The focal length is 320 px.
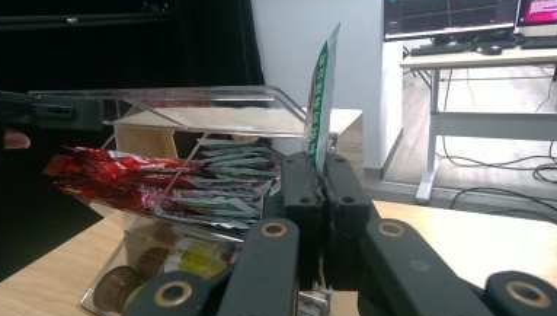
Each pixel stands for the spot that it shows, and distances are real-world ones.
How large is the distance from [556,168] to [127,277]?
2.32 meters

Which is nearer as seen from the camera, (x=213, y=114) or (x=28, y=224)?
(x=213, y=114)

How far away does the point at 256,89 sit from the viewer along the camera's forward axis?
0.16 m

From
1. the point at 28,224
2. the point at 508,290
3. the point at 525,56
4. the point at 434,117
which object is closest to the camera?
the point at 508,290

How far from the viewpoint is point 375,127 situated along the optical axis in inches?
73.81

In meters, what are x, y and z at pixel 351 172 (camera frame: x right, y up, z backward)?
(0.022, -0.004, -0.095)

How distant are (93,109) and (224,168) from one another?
113mm

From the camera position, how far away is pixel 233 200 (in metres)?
0.25

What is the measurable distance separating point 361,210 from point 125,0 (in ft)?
5.68

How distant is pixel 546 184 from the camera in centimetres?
168.2

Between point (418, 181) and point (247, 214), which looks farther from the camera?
point (418, 181)

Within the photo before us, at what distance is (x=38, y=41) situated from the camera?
1169mm

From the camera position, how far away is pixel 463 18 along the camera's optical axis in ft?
5.21

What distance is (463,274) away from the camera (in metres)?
0.41

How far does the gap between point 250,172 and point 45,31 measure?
52.26 inches

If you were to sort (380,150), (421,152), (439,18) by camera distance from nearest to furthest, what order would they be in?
(439,18), (380,150), (421,152)

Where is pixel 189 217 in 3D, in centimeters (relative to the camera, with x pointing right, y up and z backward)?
(-7.2, -4.8, -25.7)

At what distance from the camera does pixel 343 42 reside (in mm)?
1759

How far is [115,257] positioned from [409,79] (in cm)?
395.9

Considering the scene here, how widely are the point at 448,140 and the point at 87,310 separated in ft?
8.27

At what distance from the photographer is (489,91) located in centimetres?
271.8

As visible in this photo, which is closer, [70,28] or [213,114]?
[213,114]

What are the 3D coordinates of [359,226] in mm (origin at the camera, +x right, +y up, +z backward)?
(20, -17, -78)
